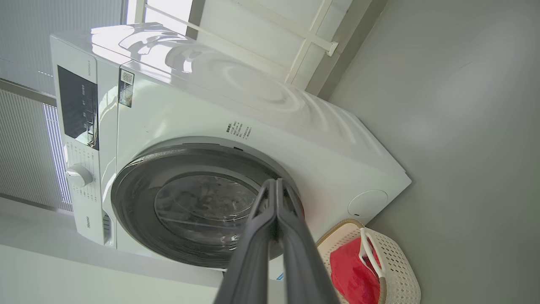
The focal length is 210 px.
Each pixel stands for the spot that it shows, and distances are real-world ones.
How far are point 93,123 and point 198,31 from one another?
853mm

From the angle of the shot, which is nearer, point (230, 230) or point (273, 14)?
point (230, 230)

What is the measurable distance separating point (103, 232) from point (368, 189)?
0.748m

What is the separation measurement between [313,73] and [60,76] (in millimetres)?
1100

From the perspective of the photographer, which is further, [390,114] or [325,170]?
[390,114]

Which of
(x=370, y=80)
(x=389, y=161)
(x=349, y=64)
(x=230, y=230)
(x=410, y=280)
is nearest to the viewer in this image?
(x=410, y=280)

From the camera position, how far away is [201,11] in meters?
1.000

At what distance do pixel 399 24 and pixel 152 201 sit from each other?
1.063 meters

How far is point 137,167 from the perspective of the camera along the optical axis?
41.5 centimetres

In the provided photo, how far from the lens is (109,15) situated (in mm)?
1061

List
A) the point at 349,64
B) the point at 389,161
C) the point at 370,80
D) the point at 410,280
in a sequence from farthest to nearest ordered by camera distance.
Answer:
the point at 349,64, the point at 370,80, the point at 389,161, the point at 410,280

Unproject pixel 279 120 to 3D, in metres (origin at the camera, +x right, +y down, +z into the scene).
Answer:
(0.024, -0.064, 0.439)

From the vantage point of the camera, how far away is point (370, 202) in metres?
0.527

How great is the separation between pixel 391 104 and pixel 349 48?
48.5cm

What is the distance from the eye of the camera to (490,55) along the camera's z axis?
1.415 ft

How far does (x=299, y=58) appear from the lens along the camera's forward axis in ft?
3.569

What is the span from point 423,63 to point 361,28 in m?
0.497

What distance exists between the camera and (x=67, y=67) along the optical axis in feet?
1.178

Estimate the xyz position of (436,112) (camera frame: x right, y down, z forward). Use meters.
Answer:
(0.443, -0.100, 0.526)

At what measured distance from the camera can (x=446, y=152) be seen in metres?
0.465

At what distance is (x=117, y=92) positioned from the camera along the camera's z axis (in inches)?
14.61

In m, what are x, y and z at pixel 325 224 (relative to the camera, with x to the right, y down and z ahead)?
(0.159, 0.205, 0.569)
